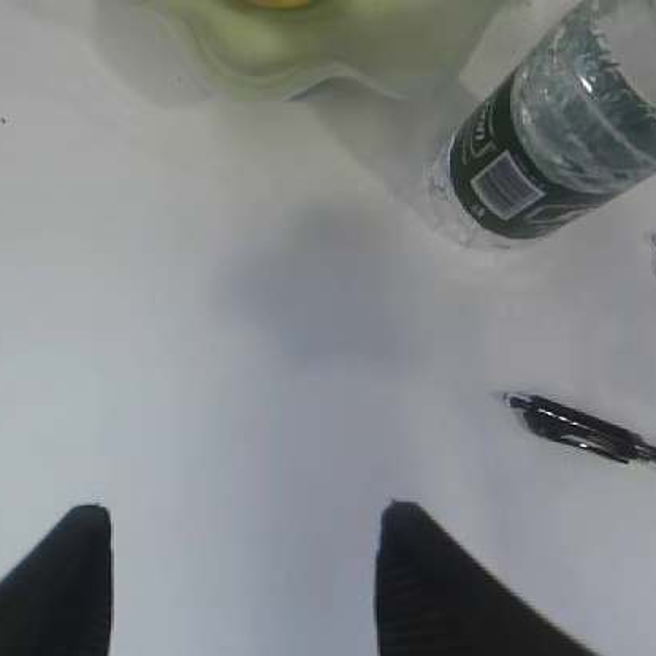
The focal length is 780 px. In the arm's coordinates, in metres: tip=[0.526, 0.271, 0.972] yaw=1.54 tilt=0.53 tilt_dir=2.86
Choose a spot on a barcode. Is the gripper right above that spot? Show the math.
Barcode: at (501, 183)
Spot straight below the gripper: (168, 504)
Offset right in the picture ≈ 0.119 m
Offset up in the picture ≈ 0.121 m
Picture right, in the arm's axes = (cos(yaw), sin(yaw)) = (cos(1.54), sin(1.54)) = (0.031, 1.000)
Picture up, in the arm's axes = (-sin(yaw), cos(yaw)) = (-1.000, 0.031)
Move = offset right · picture right + offset up · picture up = 0.119 · (0.031, 1.000) + 0.121 · (-1.000, 0.031) = (-0.117, 0.123) m
Target = tip + move = (0.526, 0.271) + (-0.117, 0.123) = (0.409, 0.394) m
Length of the move = √((-0.117)² + 0.123²) = 0.170 m
Lined up (within 0.02 m)? 0.170 ≥ 0.02, so no
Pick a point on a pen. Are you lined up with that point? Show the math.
Pen: at (550, 420)
Spot straight below the gripper: (168, 504)
Offset right in the picture ≈ 0.163 m
Offset up in the picture ≈ 0.036 m
Picture right, in the arm's axes = (cos(yaw), sin(yaw)) = (cos(1.54), sin(1.54)) = (0.031, 1.000)
Picture up, in the arm's axes = (-sin(yaw), cos(yaw)) = (-1.000, 0.031)
Move = offset right · picture right + offset up · picture up = 0.163 · (0.031, 1.000) + 0.036 · (-1.000, 0.031) = (-0.031, 0.164) m
Target = tip + move = (0.526, 0.271) + (-0.031, 0.164) = (0.495, 0.435) m
Length of the move = √((-0.031)² + 0.164²) = 0.167 m
Lined up (within 0.02 m)? 0.167 ≥ 0.02, so no
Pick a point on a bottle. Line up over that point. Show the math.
Bottle: at (631, 80)
Spot straight below the gripper: (168, 504)
Offset right in the picture ≈ 0.124 m
Offset up in the picture ≈ 0.126 m
Picture right, in the arm's axes = (cos(yaw), sin(yaw)) = (cos(1.54), sin(1.54)) = (0.031, 1.000)
Picture up, in the arm's axes = (-sin(yaw), cos(yaw)) = (-1.000, 0.031)
Move = offset right · picture right + offset up · picture up = 0.124 · (0.031, 1.000) + 0.126 · (-1.000, 0.031) = (-0.122, 0.128) m
Target = tip + move = (0.526, 0.271) + (-0.122, 0.128) = (0.404, 0.399) m
Length of the move = √((-0.122)² + 0.128²) = 0.177 m
Lined up already (within 0.02 m)? 0.177 ≥ 0.02, so no
